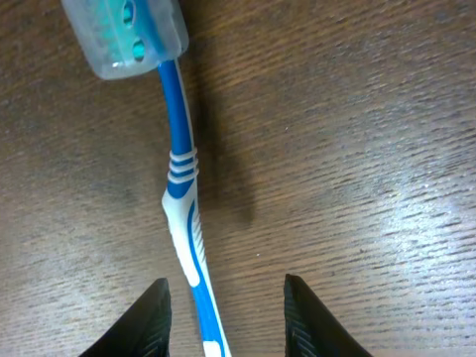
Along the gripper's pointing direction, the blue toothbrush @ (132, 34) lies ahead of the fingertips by 0.4in.
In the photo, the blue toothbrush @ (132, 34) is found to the left of the gripper.
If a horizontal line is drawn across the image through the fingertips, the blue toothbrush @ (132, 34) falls above it.
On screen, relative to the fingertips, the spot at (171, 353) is lower.
